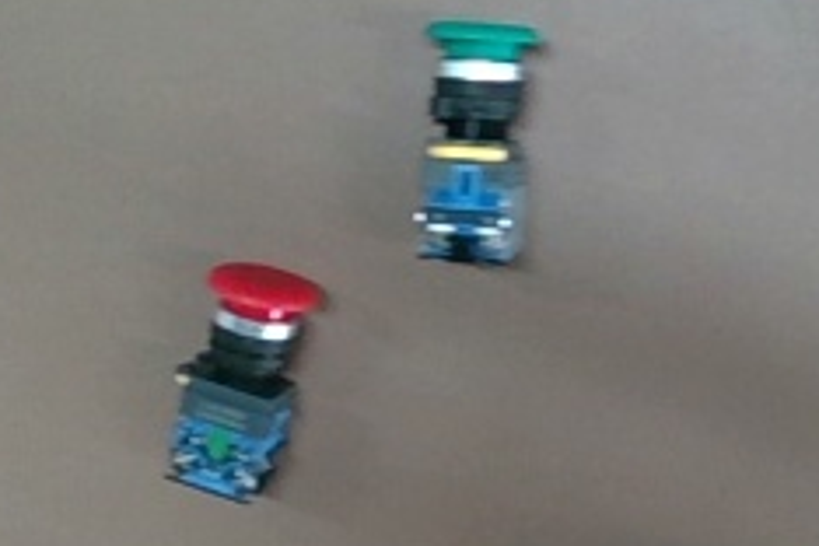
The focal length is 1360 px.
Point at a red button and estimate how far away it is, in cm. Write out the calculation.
Location: (260, 292)
Endpoints: (207, 279), (319, 307)
Apparent span = sqrt((319 - 207)^2 + (307 - 279)^2) = 115 px
Real span ≈ 3.9 cm
Depth = focal length * real span / apparent span = 1360 * 3.9 / 115 = 46.1 cm
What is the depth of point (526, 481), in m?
0.485
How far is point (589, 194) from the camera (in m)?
0.467
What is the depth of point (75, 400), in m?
0.509
